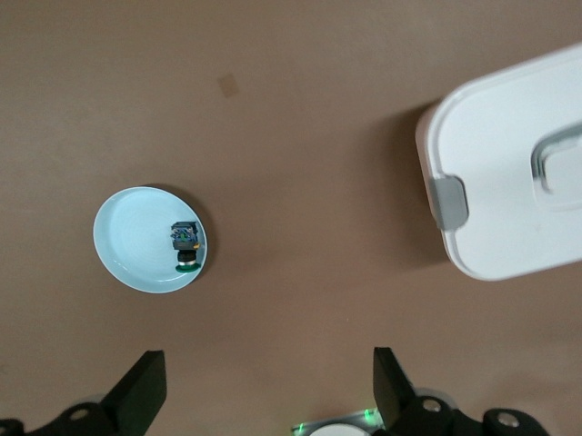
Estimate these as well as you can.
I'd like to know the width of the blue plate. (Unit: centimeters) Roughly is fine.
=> 19 cm
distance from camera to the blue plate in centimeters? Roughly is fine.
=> 59 cm
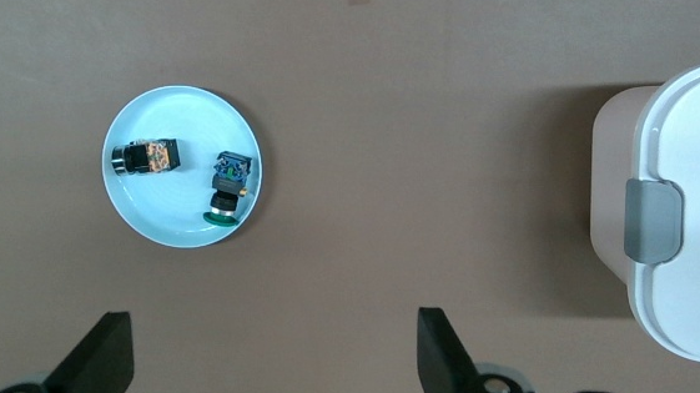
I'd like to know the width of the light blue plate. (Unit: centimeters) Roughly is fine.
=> 18 cm
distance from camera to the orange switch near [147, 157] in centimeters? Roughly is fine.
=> 53 cm
